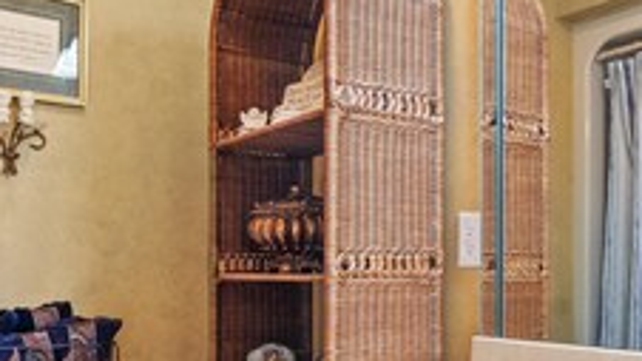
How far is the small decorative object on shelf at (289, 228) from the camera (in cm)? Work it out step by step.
Edges: (292, 185), (292, 271)
Physical span: about 21.0 cm
Span in pixels = 271 - 185 = 86 px
Focal length: about 750 px
Depth = focal length * physical span / span in pixels = 750 * 21.0 / 86 = 183.1 cm
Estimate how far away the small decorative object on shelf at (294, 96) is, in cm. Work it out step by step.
Edges: (271, 122), (324, 74)
Physical span: about 16.1 cm
Span in pixels = sqrt((324 - 271)^2 + (122 - 74)^2) = 72 px
Depth = focal length * physical span / span in pixels = 750 * 16.1 / 72 = 167.7 cm
